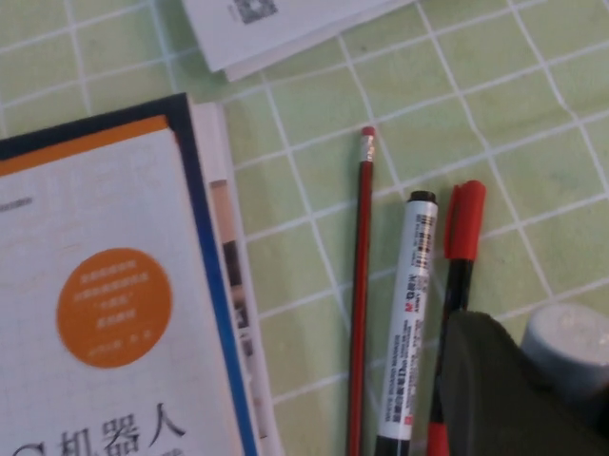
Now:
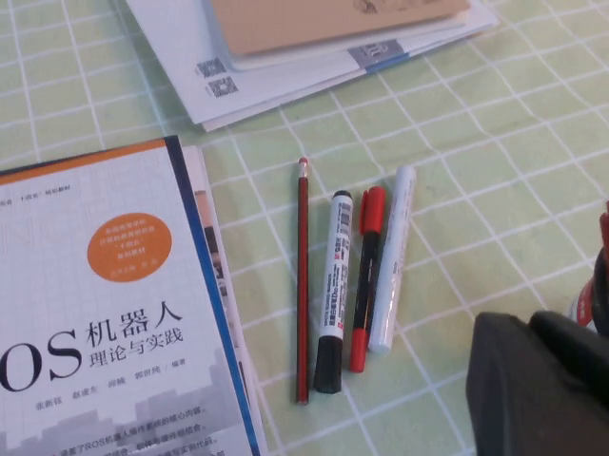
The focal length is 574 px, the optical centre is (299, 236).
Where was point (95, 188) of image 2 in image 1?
[66, 202]
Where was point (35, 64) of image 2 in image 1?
out of view
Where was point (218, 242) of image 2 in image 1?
[242, 268]
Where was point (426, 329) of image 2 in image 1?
hidden
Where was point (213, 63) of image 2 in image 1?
out of view
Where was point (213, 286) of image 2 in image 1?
[231, 371]
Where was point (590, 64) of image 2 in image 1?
out of view
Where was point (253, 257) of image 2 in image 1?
[291, 291]
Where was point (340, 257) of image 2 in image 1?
[413, 309]
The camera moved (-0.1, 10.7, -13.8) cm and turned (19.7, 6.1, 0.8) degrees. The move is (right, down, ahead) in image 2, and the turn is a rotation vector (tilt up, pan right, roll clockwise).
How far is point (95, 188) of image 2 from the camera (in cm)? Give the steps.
Same point in image 1: (66, 202)
Lens distortion: small
With the camera's turn undone = (66, 202) rotated by (-19.7, -6.1, -0.8) degrees = (-20, 412)
Shift in y = 412 - 188 = 224 px
Pixels from centre = 412 - 236 = 176 px
Depth = (focal length * move down - pixels from centre * move ahead) / shift = (574 * 10.7 - 176 * (-13.8)) / 224 = (6141.8 - (-2428.8)) / 224 = 8570.6 / 224 = 38.3 cm
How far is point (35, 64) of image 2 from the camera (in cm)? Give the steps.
Same point in image 1: out of view, so can't triangulate
Estimated depth ~ 50.9 cm
